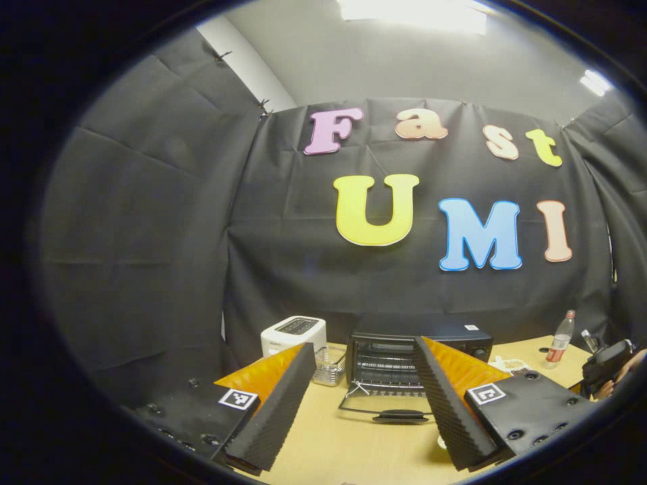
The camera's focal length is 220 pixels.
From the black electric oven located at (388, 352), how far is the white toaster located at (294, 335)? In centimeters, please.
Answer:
~31.5 centimeters.
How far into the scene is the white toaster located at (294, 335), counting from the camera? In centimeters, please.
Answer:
~52.1 centimeters.
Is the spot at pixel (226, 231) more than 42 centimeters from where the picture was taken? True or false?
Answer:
True.
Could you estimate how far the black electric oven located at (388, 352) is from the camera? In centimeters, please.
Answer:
~58.4 centimeters.
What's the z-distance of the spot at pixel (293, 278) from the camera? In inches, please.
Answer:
~34.4 inches.
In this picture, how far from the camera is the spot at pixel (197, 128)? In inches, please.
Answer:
~30.3 inches.
